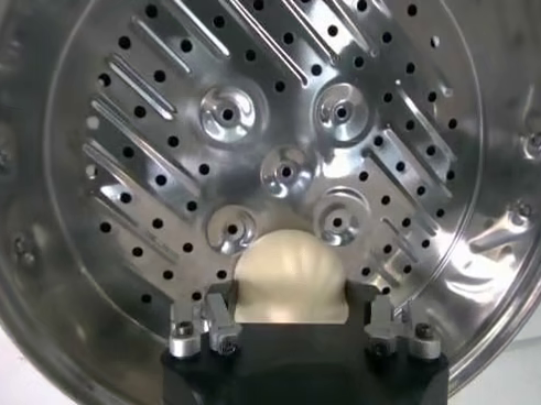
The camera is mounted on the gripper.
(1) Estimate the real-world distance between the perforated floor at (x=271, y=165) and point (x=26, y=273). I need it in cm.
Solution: 14.1
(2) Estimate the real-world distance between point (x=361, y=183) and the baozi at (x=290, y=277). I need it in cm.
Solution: 7.9
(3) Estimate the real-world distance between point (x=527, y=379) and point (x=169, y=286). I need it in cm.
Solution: 46.4
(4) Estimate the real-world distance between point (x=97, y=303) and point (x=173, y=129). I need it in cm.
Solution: 11.0
